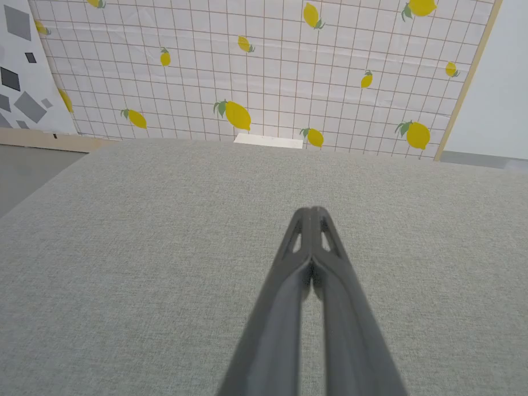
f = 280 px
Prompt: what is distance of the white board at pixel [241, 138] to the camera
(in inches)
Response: 36.3

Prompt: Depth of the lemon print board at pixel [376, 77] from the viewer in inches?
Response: 32.4

